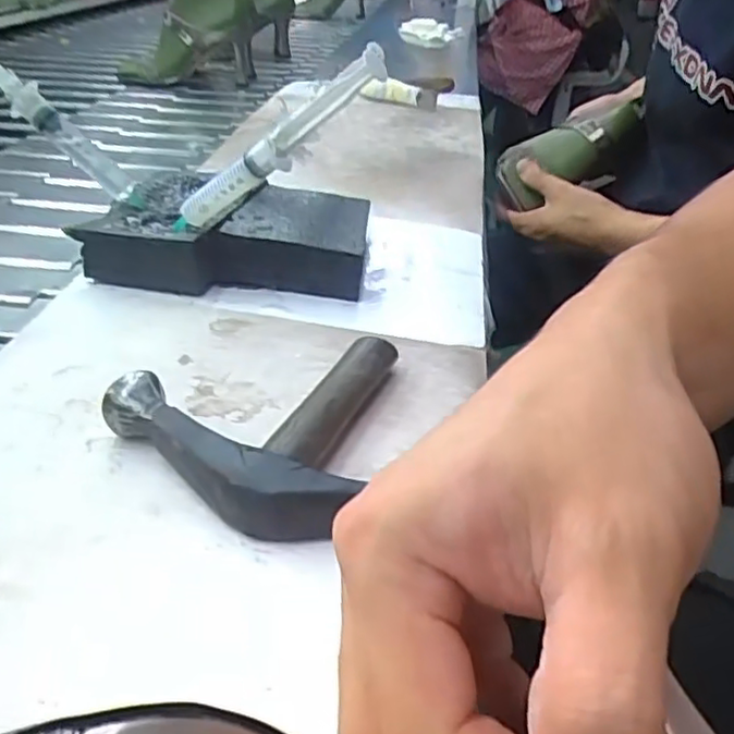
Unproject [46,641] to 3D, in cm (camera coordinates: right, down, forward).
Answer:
(-10.2, 8.8, 23.1)

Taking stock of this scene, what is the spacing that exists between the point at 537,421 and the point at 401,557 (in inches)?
1.71

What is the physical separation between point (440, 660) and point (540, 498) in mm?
41

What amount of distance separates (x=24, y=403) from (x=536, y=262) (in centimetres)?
54.6

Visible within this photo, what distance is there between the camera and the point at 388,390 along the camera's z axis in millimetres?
358

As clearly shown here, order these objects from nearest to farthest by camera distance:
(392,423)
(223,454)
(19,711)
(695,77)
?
(19,711)
(223,454)
(392,423)
(695,77)

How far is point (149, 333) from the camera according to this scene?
387mm

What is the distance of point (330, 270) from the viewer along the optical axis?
42.7cm

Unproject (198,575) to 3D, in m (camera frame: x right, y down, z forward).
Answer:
(-0.060, 0.074, 0.258)

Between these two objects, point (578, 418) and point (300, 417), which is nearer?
point (578, 418)

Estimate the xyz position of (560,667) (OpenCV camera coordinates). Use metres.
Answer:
(0.037, 0.058, 0.140)

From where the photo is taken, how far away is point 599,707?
0.432ft

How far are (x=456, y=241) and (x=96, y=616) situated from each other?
0.368 meters

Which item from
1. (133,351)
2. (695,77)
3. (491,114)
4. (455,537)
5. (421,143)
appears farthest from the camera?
(491,114)

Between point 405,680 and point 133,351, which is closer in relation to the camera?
point 405,680

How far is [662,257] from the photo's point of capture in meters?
0.224

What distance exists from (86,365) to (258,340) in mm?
87

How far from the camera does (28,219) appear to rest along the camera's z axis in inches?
26.49

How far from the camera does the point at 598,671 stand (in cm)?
13.5

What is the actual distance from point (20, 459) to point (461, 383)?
20.4 cm

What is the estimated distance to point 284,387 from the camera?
354 millimetres

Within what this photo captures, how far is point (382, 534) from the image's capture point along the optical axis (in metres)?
0.163

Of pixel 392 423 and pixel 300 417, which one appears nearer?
pixel 300 417
